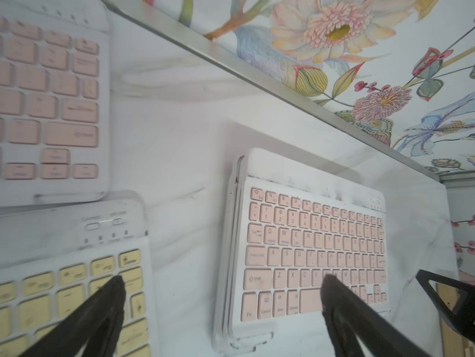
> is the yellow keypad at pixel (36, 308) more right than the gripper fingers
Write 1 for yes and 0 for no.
0
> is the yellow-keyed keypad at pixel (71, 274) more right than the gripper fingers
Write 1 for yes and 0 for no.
0
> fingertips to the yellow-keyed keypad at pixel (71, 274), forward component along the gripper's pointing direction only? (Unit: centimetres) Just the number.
2.4
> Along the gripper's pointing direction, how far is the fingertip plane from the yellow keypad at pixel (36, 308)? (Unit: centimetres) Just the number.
0.9
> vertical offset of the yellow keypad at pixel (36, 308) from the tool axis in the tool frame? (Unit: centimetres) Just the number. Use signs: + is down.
+3.1
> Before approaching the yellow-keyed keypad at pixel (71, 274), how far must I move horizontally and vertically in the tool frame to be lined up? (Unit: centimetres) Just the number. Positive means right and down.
[-9.8, +2.3]
